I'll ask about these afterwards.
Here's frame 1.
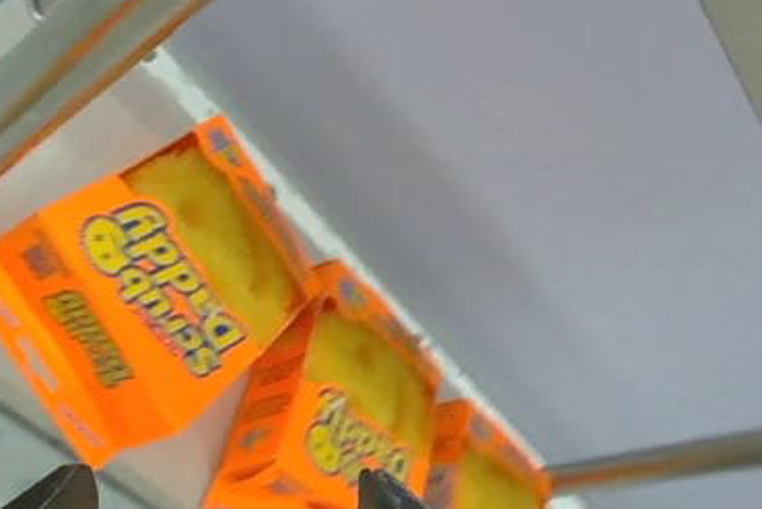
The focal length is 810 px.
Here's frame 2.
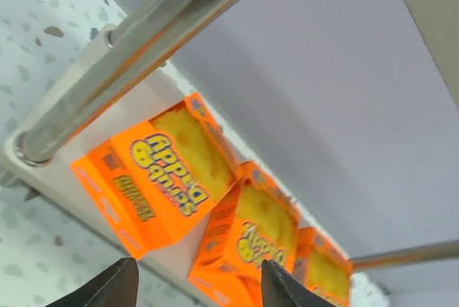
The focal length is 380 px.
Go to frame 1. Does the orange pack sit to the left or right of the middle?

Left.

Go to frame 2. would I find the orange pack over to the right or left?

Left.

